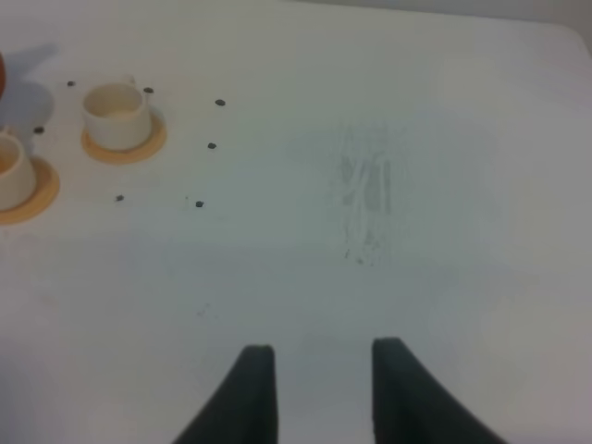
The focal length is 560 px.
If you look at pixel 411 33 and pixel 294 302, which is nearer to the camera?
pixel 294 302

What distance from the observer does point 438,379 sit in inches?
13.82

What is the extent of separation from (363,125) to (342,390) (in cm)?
25.1

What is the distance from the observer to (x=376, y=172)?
0.47 meters

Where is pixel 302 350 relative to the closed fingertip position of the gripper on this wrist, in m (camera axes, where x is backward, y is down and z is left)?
(-0.239, 0.049, -0.001)

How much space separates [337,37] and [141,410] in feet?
1.39

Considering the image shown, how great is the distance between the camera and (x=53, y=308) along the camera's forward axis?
371mm

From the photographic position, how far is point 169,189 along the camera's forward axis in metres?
0.44

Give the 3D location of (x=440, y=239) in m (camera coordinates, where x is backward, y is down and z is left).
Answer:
(-0.423, 0.010, -0.111)

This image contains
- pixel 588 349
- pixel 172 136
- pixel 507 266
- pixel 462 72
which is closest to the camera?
pixel 588 349

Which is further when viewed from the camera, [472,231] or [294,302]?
[472,231]

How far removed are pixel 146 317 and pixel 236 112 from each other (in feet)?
0.71

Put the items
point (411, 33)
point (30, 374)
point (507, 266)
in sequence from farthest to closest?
point (411, 33) > point (507, 266) > point (30, 374)

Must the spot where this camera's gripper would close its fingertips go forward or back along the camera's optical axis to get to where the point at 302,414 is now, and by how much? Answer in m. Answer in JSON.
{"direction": "forward", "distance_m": 0.213}

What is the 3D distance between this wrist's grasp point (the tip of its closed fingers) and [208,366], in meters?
0.24

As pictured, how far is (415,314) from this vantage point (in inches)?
14.94

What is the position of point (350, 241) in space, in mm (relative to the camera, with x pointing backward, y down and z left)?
(-417, 12, -42)

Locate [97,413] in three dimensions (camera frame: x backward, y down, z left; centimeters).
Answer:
(-32.9, 10.9, 11.5)

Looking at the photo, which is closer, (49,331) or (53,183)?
(49,331)

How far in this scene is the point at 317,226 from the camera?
0.43 m

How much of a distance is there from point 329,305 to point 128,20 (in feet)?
1.30

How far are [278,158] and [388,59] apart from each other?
18.4 centimetres

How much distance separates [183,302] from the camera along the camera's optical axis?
37.8cm

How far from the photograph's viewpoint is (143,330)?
1.193ft

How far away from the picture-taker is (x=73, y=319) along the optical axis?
0.37 m

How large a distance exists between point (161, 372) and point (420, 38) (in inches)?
17.22

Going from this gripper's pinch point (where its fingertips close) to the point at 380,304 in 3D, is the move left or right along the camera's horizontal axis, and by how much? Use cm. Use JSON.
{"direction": "right", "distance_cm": 5.5}
